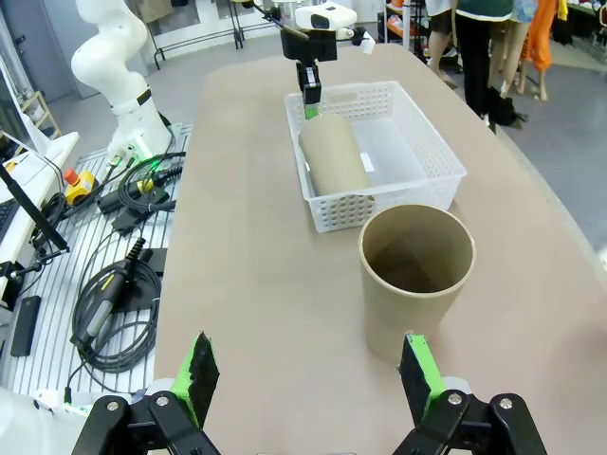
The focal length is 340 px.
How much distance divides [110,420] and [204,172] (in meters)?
0.545

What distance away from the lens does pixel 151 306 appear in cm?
57.4

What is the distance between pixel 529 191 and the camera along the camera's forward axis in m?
0.470

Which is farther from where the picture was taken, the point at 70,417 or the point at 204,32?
the point at 204,32

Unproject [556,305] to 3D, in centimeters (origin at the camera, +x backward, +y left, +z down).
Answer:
(-34.4, -30.9, 8.5)

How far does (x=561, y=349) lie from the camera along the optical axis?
0.309 metres

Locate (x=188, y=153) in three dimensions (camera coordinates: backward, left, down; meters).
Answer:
(-0.629, 0.232, -0.164)

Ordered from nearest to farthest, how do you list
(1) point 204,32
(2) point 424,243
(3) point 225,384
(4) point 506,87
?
(2) point 424,243, (3) point 225,384, (4) point 506,87, (1) point 204,32

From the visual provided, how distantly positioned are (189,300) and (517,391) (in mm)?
402

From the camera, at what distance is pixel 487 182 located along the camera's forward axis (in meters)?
0.489

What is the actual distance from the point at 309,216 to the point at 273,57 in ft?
2.156

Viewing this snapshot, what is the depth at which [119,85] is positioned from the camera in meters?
0.675

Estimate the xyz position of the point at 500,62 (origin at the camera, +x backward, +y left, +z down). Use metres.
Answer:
(-1.802, -1.264, -1.150)

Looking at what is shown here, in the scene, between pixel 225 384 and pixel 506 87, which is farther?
pixel 506 87

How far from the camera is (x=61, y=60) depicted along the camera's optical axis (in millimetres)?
2973

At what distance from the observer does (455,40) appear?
1632 millimetres

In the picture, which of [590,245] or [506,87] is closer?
[590,245]

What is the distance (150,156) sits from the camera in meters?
0.840

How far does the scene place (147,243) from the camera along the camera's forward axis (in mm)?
681

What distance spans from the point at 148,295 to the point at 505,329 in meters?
0.576

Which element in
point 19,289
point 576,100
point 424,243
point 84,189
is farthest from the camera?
point 576,100

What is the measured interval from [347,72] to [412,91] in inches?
7.12

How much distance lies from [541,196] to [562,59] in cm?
393.8
